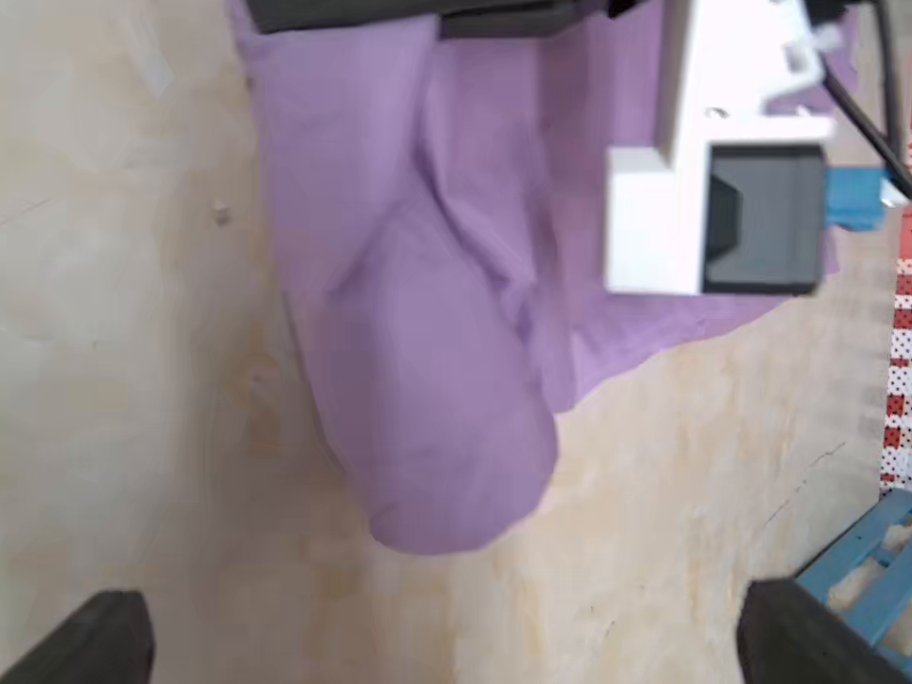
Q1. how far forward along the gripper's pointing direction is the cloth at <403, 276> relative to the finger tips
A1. 84 mm

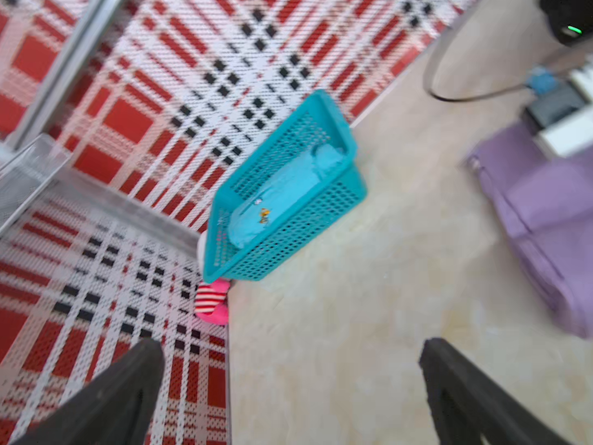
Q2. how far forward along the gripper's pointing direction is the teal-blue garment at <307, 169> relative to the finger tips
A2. 385 mm

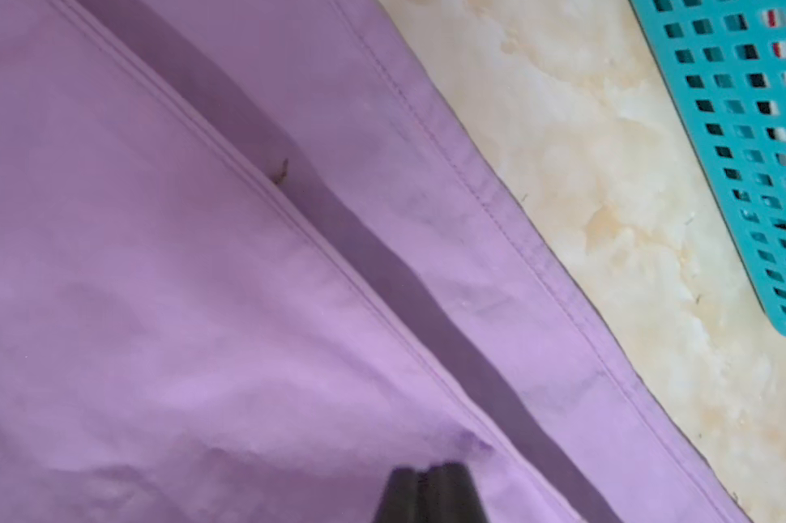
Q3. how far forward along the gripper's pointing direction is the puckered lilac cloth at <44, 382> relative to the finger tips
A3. 23 mm

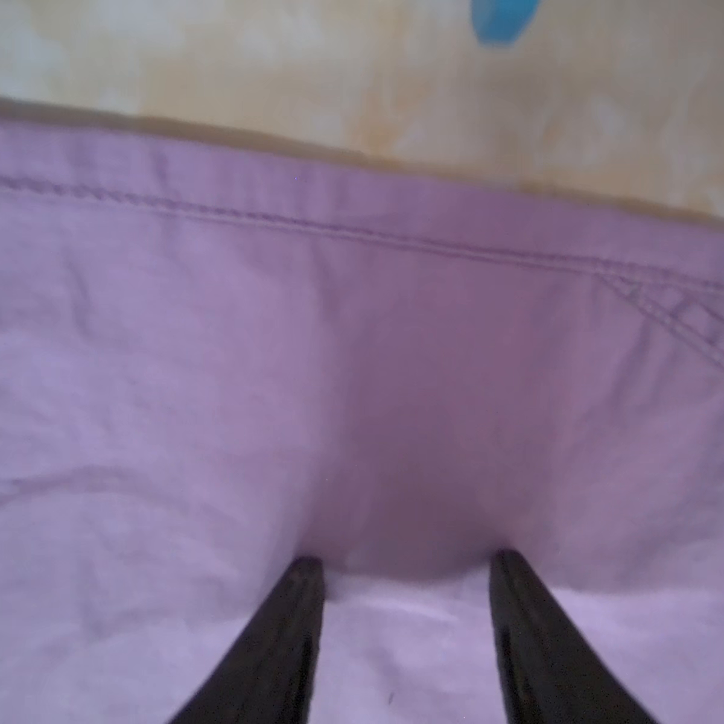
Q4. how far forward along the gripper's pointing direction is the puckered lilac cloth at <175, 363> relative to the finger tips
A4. 11 mm

